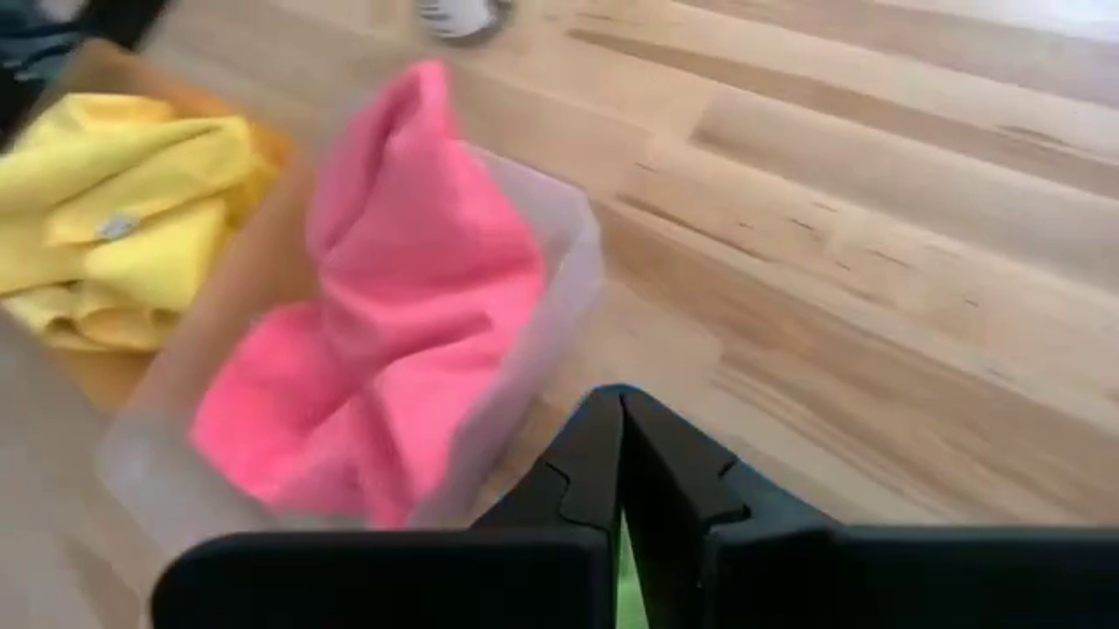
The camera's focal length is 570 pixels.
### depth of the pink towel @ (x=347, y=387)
31 centimeters

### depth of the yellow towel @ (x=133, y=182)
34 centimeters

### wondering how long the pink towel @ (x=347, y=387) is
21 centimeters

